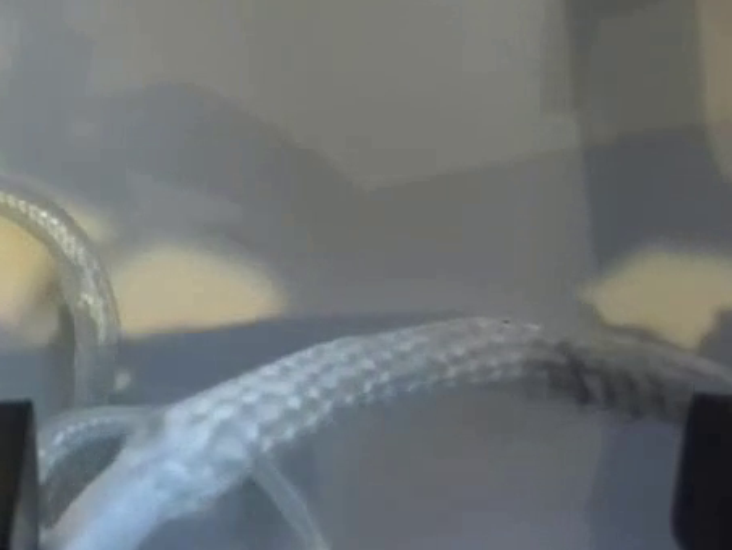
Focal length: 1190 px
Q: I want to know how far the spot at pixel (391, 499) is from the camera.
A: Estimated at 0.248 meters.
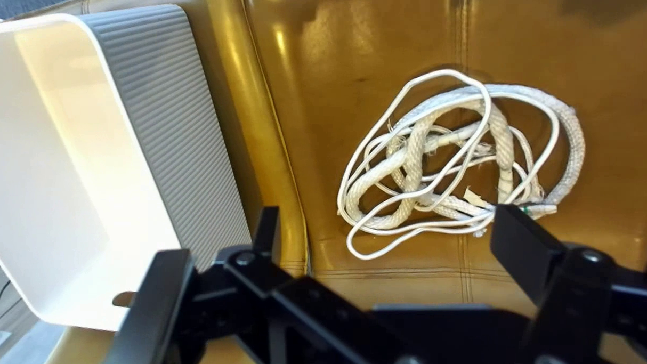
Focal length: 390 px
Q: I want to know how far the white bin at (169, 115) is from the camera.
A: Estimated at 0.405 meters.
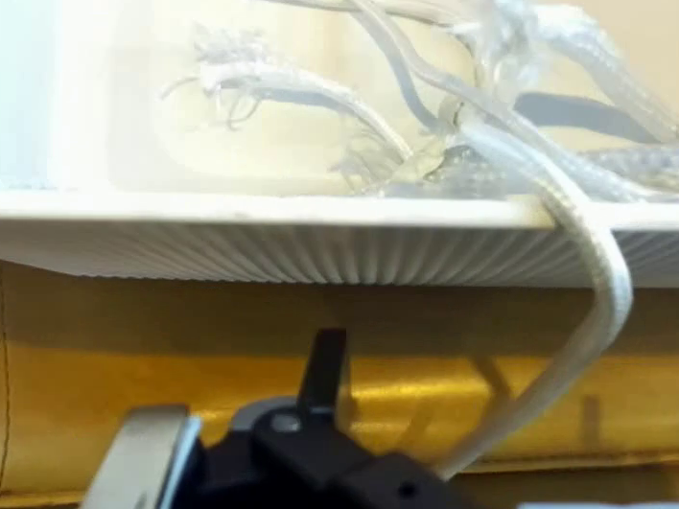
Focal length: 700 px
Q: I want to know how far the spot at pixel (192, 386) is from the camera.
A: Estimated at 0.291 meters.
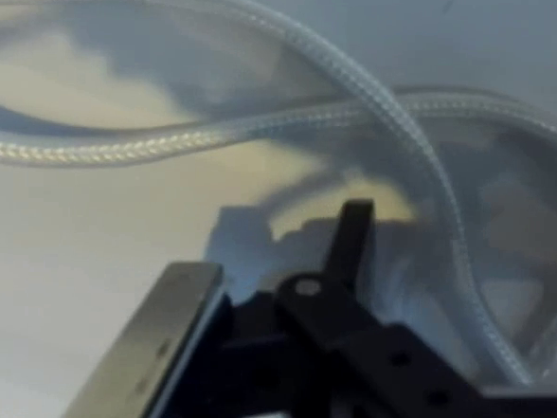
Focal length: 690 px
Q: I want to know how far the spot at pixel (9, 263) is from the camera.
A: Estimated at 0.180 meters.
